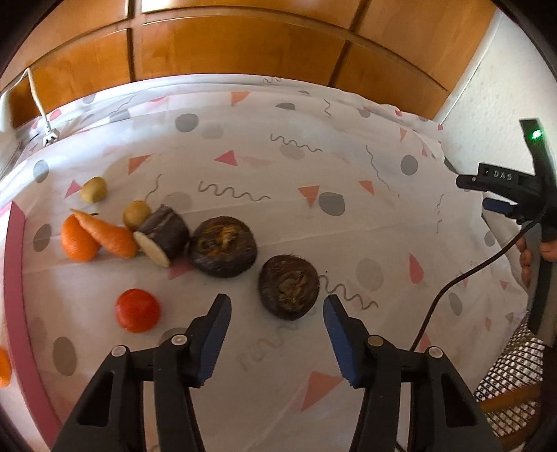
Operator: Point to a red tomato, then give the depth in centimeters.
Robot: (138, 310), 10.5 cm
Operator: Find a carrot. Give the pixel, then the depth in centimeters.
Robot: (106, 234), 11.4 cm
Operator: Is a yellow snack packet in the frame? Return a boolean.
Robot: false
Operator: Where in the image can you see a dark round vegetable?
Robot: (288, 287)
